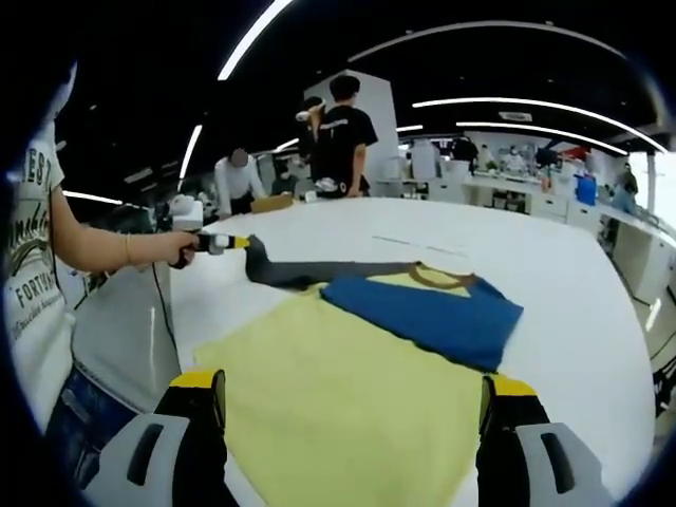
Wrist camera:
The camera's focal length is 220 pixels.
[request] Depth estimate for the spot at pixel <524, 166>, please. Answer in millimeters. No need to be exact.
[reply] 3658 millimeters
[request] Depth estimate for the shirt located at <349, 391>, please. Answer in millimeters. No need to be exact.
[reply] 215 millimeters
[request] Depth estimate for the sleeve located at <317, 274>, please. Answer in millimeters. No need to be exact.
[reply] 472 millimeters
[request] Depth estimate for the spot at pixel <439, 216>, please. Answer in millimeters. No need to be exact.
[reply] 801 millimeters
